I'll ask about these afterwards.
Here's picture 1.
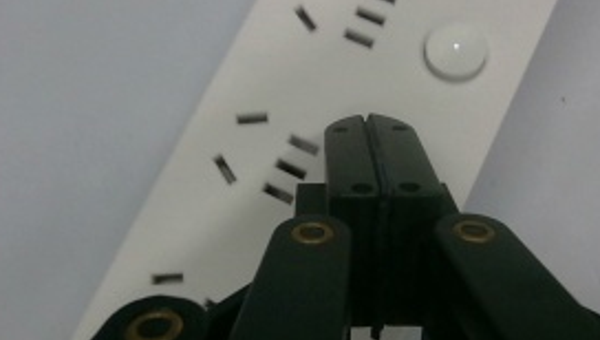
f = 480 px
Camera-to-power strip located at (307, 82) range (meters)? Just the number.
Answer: 0.115
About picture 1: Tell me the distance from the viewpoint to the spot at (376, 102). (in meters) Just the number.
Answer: 0.112
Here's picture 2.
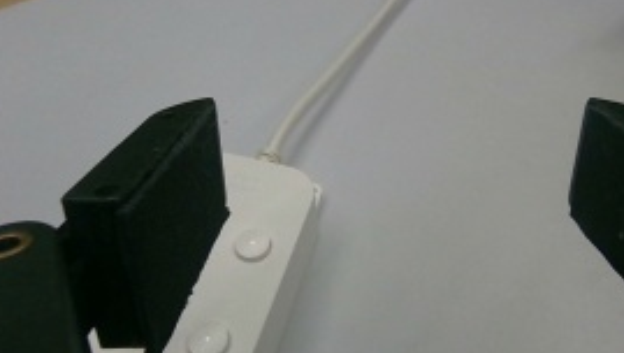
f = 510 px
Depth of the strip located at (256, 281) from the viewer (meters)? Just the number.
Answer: 0.201
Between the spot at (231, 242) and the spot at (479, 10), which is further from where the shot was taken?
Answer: spot at (479, 10)
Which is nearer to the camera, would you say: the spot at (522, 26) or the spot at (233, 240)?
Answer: spot at (233, 240)
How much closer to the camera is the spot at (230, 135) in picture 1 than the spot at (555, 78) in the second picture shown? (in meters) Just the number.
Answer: 0.219
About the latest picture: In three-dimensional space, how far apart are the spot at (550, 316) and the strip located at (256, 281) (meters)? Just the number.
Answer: 0.131
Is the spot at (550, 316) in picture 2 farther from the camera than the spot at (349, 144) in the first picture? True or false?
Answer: True
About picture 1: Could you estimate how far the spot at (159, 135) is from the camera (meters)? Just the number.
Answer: 0.154
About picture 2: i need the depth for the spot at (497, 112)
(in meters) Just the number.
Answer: 0.311
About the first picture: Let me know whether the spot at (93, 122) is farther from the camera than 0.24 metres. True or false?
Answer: False
